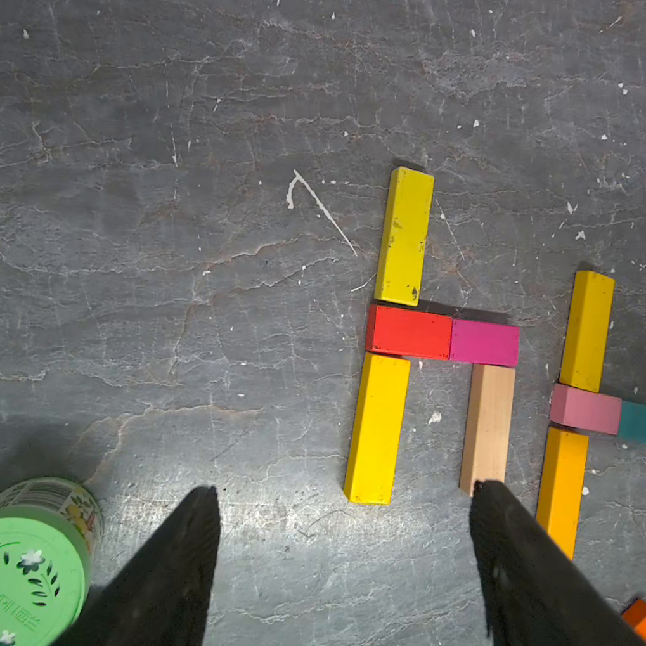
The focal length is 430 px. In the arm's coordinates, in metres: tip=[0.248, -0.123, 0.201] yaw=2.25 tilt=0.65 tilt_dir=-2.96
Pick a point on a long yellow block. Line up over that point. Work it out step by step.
Long yellow block: at (409, 203)
Going straight down, the gripper lands at: (246, 387)
Offset right in the picture ≈ 0.107 m
Offset up in the picture ≈ 0.115 m
Picture right, in the arm's axes = (cos(yaw), sin(yaw)) = (cos(2.25), sin(2.25)) = (-0.628, 0.778)
Picture up, in the arm's axes = (-sin(yaw), cos(yaw)) = (-0.778, -0.628)
Move = offset right × picture right + offset up × picture up = 0.107 × (-0.628, 0.778) + 0.115 × (-0.778, -0.628) = (-0.157, 0.011) m
New position = tip + move = (0.248, -0.123) + (-0.157, 0.011) = (0.091, -0.112) m
Length of the move = √((-0.157)² + 0.011²) = 0.157 m
Lined up before moving (within 0.02 m)? 0.157 ≥ 0.02, so no
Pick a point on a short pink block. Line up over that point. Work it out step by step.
Short pink block: at (481, 343)
Going straight down, the gripper lands at: (246, 387)
Offset right in the picture ≈ 0.166 m
Offset up in the picture ≈ 0.024 m
Picture right, in the arm's axes = (cos(yaw), sin(yaw)) = (cos(2.25), sin(2.25)) = (-0.628, 0.778)
Picture up, in the arm's axes = (-sin(yaw), cos(yaw)) = (-0.778, -0.628)
Move = offset right × picture right + offset up × picture up = 0.166 × (-0.628, 0.778) + 0.024 × (-0.778, -0.628) = (-0.123, 0.114) m
New position = tip + move = (0.248, -0.123) + (-0.123, 0.114) = (0.125, -0.009) m
Length of the move = √((-0.123)² + 0.114²) = 0.168 m
Lined up before moving (within 0.02 m)? 0.168 ≥ 0.02, so no
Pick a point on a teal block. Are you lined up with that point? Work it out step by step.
Teal block: at (641, 422)
Going straight down, the gripper lands at: (246, 387)
Offset right in the picture ≈ 0.332 m
Offset up in the picture ≈ -0.043 m
Picture right, in the arm's axes = (cos(yaw), sin(yaw)) = (cos(2.25), sin(2.25)) = (-0.628, 0.778)
Picture up, in the arm's axes = (-sin(yaw), cos(yaw)) = (-0.778, -0.628)
Move = offset right × picture right + offset up × picture up = 0.332 × (-0.628, 0.778) + (-0.043) × (-0.778, -0.628) = (-0.175, 0.285) m
New position = tip + move = (0.248, -0.123) + (-0.175, 0.285) = (0.073, 0.162) m
Length of the move = √((-0.175)² + 0.285²) = 0.334 m
Lined up (within 0.02 m)? 0.334 ≥ 0.02, so no
